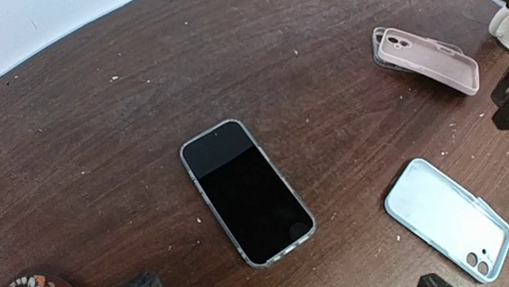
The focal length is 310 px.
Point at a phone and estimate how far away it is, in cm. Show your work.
Location: (260, 210)
Edge pixels: (214, 213), (276, 170)
Size in pixels = √((276 - 214)² + (213 - 170)²) = 75 px
Actual size ≈ 7.4 cm
Distance from the camera = focal length × actual size / size in pixels = 310 × 7.4 / 75 = 30.6 cm
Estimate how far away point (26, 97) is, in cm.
35.8
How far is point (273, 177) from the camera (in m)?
0.30
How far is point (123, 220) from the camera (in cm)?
27.9
